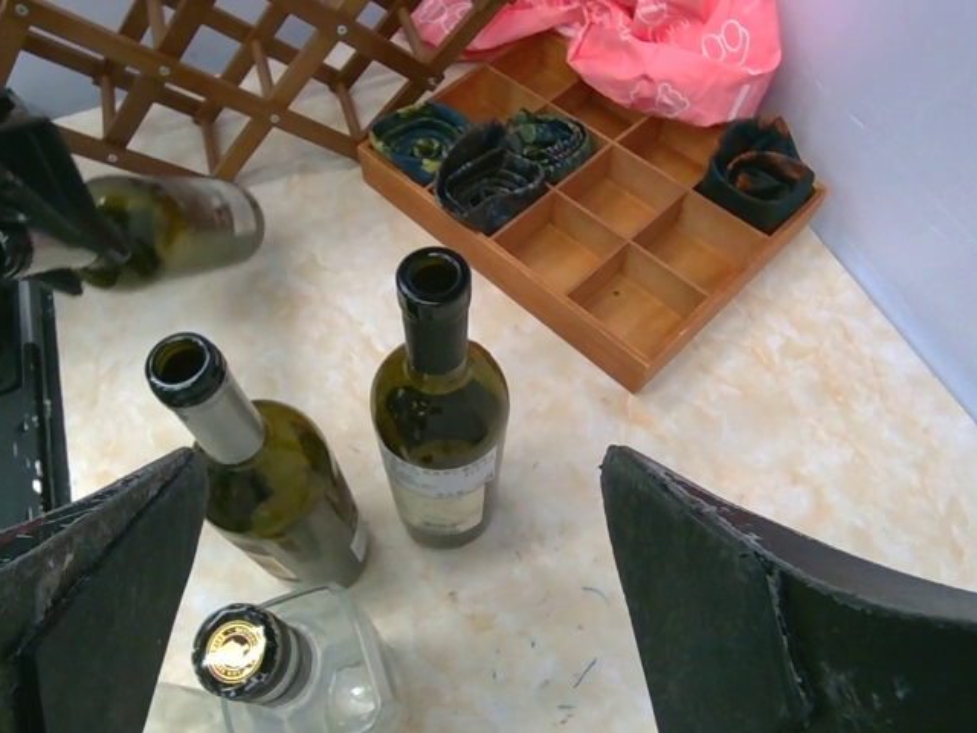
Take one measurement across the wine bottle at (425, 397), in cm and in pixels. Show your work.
Physical size ≈ 7.0 cm
Edge pixels: (371, 397), (507, 397)
Size in the image = 507 - 371 = 136 px
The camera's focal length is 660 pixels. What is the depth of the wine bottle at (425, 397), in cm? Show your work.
Depth = focal length × physical size / size in the image = 660 × 7.0 / 136 = 34.0 cm
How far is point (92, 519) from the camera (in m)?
0.098
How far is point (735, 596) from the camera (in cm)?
8.8
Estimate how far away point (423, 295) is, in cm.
25.4
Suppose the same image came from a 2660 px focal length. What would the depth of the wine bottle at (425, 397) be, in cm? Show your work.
Depth = focal length × physical size / size in the image = 2660 × 7.0 / 136 = 136.9 cm
